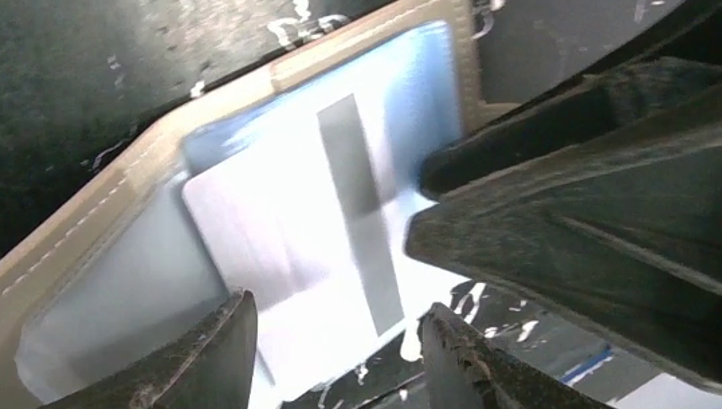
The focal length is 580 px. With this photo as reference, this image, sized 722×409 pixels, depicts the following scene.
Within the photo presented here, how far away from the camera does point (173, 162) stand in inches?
5.19

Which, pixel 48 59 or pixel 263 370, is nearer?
pixel 48 59

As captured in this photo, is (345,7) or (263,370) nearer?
(345,7)

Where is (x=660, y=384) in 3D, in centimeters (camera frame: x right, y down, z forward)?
(22.5, 13.5, 43.1)

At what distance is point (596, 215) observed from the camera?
0.126m

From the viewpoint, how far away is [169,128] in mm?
129

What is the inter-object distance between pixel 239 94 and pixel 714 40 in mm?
109

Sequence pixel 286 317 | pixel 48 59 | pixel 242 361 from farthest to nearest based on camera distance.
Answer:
1. pixel 286 317
2. pixel 242 361
3. pixel 48 59

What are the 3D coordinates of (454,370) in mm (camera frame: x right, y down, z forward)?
(17, 30, 104)

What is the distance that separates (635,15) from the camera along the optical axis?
0.682ft

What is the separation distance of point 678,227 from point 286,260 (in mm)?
93

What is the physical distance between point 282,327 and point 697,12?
13.1 cm

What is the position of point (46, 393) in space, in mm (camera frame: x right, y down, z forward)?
(-77, 46, 137)

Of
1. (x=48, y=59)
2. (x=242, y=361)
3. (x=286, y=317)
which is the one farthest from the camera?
(x=286, y=317)

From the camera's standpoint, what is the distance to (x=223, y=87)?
0.434 feet

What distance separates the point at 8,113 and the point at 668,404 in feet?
1.695

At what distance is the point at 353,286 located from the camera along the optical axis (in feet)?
0.565

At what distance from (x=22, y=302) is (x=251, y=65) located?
7.5 cm

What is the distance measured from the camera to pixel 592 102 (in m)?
0.147

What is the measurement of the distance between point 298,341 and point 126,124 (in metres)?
0.080

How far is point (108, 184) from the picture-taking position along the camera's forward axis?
12.6cm

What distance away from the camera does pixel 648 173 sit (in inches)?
4.67
